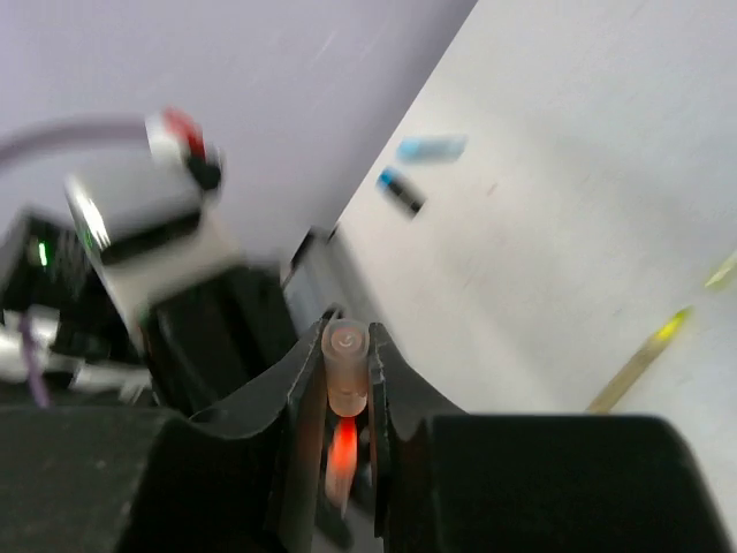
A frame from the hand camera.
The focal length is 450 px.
[request] Give me the range from the camera to the small pale-orange pen cap at (347,366). Use a full sentence.
[reply] The small pale-orange pen cap at (347,366) lies at roughly 11.8 centimetres from the camera.
[request] Not the pixel distance, the real one: how far is point (603,378) from the small pale-orange pen cap at (347,366)? Use a full sentence.
[reply] The direct distance between point (603,378) and the small pale-orange pen cap at (347,366) works out to 30.0 centimetres.
[request] Please tell me the depth of point (138,101) as seen from the camera. Tell me briefly.
[reply] In camera coordinates, point (138,101) has a depth of 59.5 centimetres.
[request] Need depth of point (674,33) from the camera. Tell me briefly.
[reply] The z-distance from the camera to point (674,33) is 37.6 centimetres.
[request] Point (509,53) is how far from the camera? Tell me briefly.
[reply] The distance between the lens and point (509,53) is 53.1 centimetres.
[request] Point (654,362) is it farther from camera than point (247,407)?
[reply] Yes
